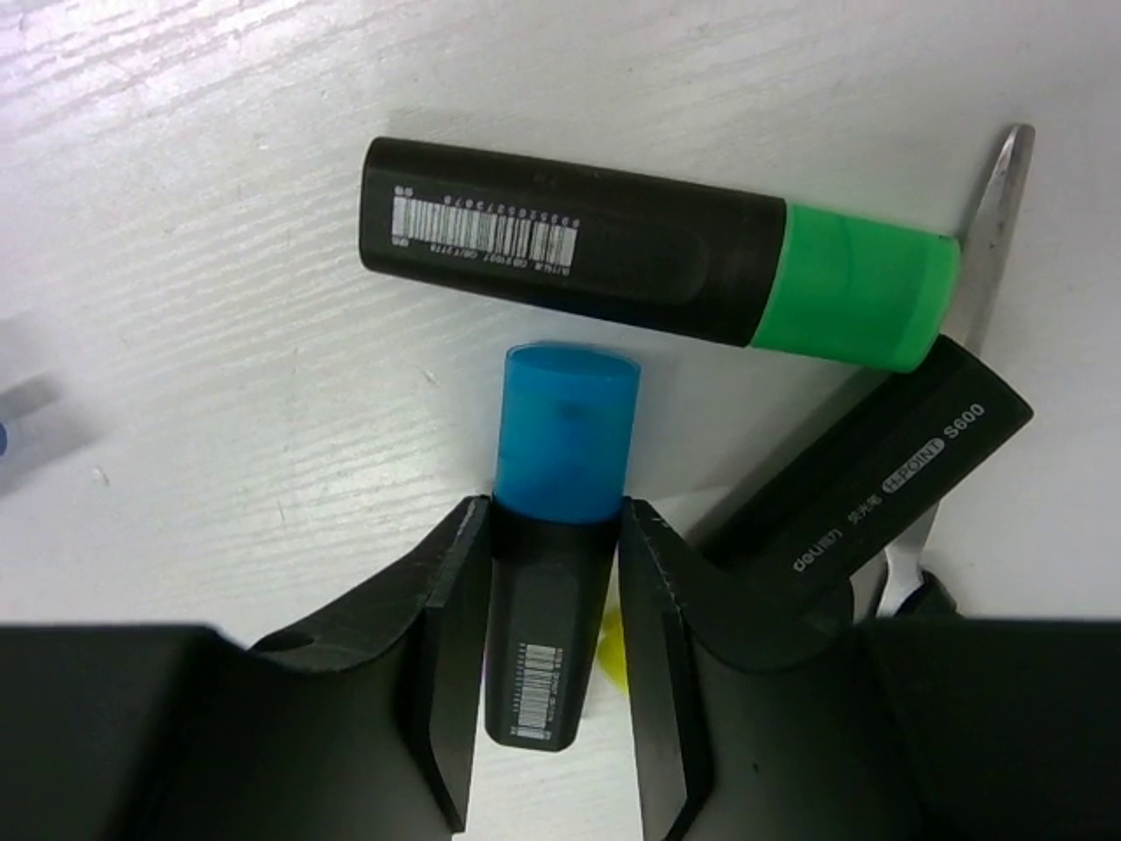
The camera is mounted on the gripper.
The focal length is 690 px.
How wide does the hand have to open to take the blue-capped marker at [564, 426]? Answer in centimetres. 2.0 centimetres
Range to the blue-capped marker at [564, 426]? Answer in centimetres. 12.8 centimetres
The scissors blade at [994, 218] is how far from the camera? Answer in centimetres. 12.9 centimetres
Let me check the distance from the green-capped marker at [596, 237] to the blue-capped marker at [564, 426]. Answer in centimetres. 3.4 centimetres
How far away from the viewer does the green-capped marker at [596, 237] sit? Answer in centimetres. 11.7 centimetres
